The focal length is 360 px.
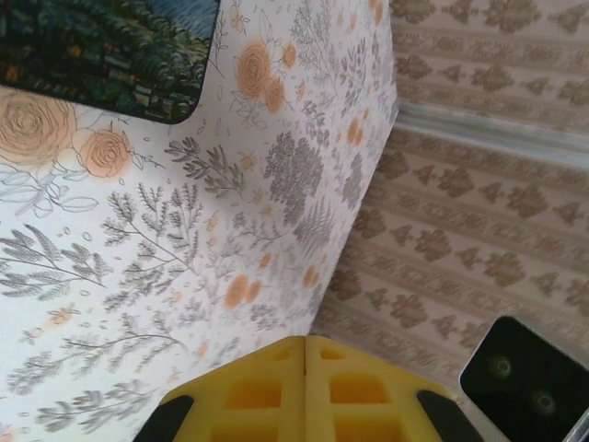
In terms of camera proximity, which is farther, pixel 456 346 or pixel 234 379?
pixel 456 346

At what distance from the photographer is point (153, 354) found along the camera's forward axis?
0.957ft

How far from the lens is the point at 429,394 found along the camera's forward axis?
0.204 ft

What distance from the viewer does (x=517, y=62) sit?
0.551m

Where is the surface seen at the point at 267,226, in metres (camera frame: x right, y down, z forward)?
(-0.034, 0.006, 0.398)

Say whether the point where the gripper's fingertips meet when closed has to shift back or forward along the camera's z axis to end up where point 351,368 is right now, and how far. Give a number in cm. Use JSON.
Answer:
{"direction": "back", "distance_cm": 2.2}

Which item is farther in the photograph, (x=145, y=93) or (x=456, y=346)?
(x=456, y=346)

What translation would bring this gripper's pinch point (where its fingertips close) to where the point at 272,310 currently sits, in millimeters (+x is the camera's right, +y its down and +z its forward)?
(-36, 88, 399)

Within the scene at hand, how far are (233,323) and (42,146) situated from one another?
0.920 feet

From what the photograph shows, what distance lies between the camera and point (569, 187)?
0.671m

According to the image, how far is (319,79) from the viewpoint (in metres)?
0.395

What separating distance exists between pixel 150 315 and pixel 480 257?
0.624 meters

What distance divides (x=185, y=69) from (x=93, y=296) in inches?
6.31

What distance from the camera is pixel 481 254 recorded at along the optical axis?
27.12 inches

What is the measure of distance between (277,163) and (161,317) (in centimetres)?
18.5

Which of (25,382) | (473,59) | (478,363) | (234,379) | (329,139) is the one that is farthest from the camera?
(473,59)

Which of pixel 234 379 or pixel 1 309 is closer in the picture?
pixel 234 379

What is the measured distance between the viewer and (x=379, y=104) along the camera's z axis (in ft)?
2.046

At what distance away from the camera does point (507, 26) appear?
50.0cm

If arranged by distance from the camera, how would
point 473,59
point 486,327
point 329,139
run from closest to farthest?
point 329,139, point 473,59, point 486,327

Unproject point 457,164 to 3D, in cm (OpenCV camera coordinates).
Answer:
(33.6, -12.0, 75.0)

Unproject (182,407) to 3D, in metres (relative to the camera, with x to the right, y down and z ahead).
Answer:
(-0.019, 0.031, 0.060)

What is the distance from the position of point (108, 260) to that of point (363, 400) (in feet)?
0.653

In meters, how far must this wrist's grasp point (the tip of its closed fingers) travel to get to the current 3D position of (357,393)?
0.024

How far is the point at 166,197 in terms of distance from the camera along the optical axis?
249 millimetres

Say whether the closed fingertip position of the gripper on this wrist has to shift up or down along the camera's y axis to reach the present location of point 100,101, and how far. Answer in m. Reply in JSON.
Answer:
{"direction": "up", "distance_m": 0.071}

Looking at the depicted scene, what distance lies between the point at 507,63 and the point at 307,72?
0.390m
